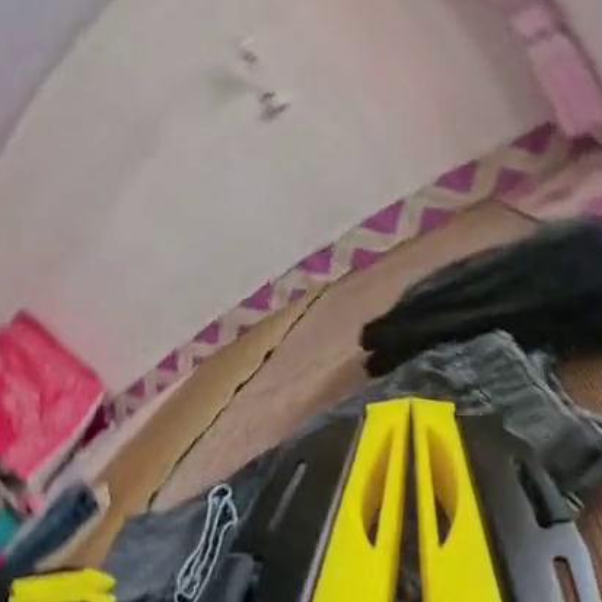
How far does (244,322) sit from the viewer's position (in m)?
2.33

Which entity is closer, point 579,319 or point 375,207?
point 579,319

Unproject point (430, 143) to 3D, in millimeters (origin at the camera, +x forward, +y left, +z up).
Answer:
(1831, -557, 754)

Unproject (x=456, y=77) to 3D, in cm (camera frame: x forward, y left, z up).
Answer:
(171.8, -63.6, 106.6)

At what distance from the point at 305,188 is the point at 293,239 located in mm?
261

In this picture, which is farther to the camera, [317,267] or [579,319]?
[317,267]

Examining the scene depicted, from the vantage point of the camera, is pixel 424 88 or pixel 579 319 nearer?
pixel 579 319

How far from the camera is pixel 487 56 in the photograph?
5.408 ft

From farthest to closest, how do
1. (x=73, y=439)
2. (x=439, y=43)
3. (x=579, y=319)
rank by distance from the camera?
(x=73, y=439) → (x=439, y=43) → (x=579, y=319)

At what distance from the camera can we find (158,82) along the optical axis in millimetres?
2087

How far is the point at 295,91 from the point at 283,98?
65mm

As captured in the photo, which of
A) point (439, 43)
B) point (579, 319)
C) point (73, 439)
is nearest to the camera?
point (579, 319)

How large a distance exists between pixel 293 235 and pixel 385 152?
604 millimetres

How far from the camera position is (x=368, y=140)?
1.91 meters

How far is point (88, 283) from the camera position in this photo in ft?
8.56

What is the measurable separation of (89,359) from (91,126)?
59.15 inches

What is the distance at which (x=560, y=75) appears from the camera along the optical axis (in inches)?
51.87

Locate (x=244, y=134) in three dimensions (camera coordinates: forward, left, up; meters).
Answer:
(2.060, 0.311, 0.828)

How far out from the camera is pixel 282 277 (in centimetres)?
220.3

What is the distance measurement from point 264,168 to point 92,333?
1600mm

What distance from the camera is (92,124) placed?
226.3 centimetres

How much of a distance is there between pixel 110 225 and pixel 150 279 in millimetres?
419

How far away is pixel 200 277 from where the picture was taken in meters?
2.36
